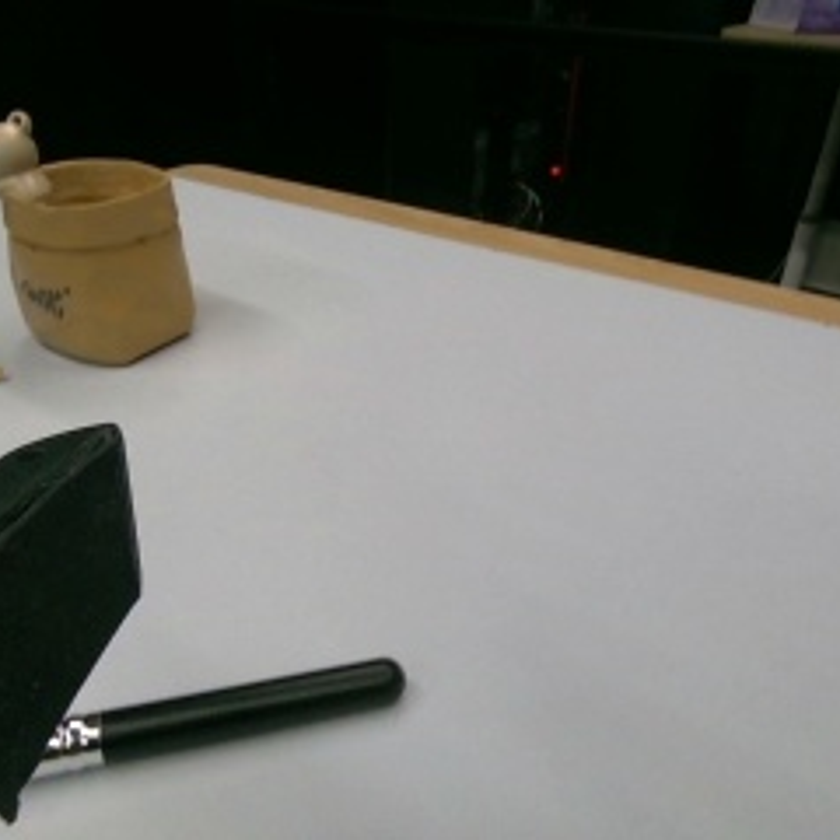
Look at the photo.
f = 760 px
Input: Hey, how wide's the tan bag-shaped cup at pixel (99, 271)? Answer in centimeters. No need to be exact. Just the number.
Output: 8
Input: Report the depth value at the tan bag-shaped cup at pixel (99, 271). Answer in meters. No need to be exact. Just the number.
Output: 0.33
